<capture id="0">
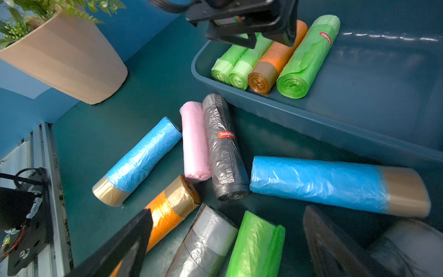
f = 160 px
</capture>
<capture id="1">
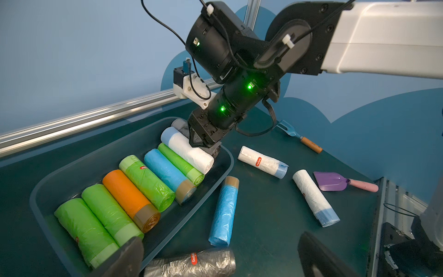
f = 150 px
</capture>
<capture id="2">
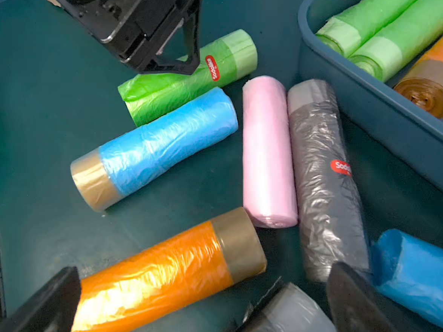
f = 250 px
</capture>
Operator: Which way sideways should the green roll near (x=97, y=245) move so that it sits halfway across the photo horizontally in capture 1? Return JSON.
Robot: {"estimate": "right"}
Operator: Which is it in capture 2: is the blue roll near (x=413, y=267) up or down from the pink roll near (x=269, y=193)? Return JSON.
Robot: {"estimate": "down"}
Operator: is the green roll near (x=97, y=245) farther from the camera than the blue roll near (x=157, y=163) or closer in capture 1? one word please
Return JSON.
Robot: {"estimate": "closer"}
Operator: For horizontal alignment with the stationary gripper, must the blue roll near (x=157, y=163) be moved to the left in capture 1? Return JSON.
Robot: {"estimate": false}
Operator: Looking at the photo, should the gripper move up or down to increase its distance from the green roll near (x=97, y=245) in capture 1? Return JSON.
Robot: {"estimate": "up"}
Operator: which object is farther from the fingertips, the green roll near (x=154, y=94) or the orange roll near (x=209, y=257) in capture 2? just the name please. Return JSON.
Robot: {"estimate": "green roll"}
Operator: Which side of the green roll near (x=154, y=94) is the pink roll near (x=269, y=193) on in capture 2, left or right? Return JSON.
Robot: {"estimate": "right"}
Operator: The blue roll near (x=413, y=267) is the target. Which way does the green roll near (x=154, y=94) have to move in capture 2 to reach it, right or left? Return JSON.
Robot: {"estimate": "right"}
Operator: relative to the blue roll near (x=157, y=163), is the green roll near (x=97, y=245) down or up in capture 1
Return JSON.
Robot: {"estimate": "down"}
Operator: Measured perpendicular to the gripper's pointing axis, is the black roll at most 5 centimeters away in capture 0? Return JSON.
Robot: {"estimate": true}
